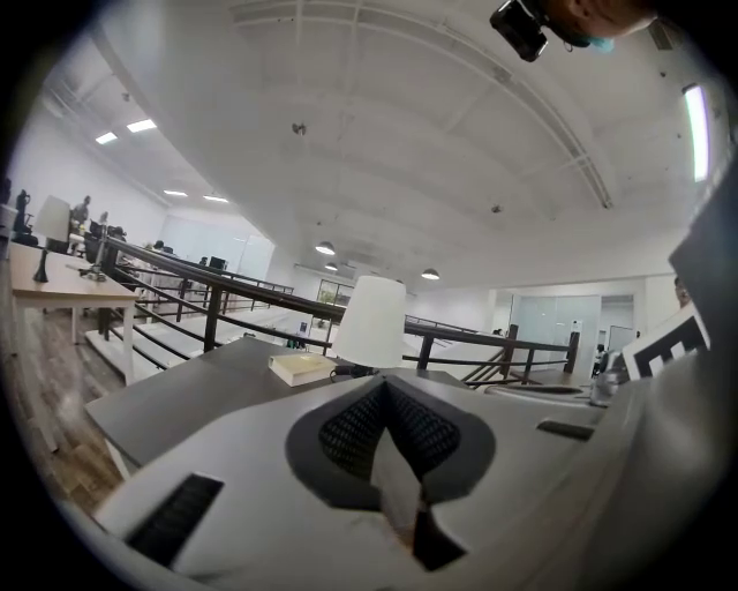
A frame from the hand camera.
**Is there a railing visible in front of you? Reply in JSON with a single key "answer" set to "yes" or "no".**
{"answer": "yes"}

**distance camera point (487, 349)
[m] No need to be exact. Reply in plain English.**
The depth of point (487, 349) is 3.2 meters.

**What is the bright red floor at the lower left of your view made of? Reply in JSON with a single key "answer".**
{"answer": "The floor at the lower left isn't bright red; it is brownish and looks like wood planks."}

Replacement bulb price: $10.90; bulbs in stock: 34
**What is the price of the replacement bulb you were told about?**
The replacement bulb costs $10.90.

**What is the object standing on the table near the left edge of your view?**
It is a table lamp with a white shade and a dark base.

